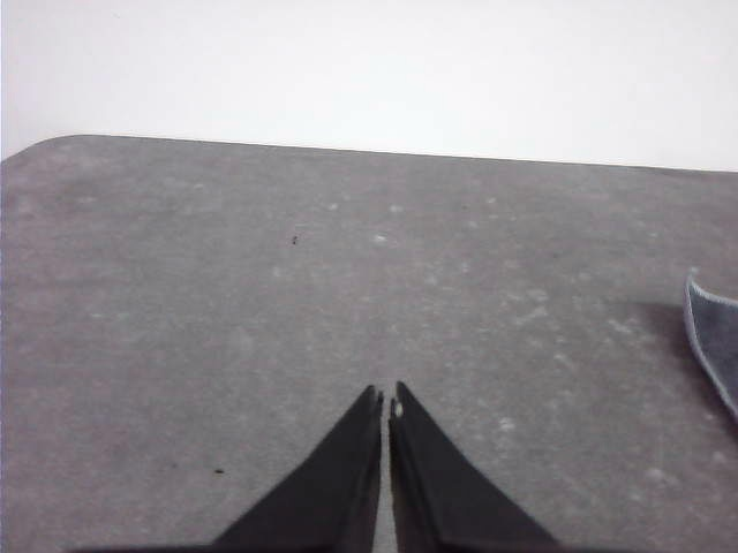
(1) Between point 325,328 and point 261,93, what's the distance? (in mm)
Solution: The distance of point 325,328 from point 261,93 is about 432 millimeters.
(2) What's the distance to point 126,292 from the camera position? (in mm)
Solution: The estimated depth of point 126,292 from the camera is 385 millimeters.
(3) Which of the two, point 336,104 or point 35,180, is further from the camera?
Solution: Looking at point 336,104 and point 35,180, the one further back is point 336,104.
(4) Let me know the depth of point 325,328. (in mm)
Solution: In camera coordinates, point 325,328 has a depth of 361 millimeters.
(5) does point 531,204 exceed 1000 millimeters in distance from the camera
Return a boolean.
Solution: false
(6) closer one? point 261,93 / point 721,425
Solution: Comparing point 261,93 and point 721,425, the smaller distance from the camera belongs to point 721,425.
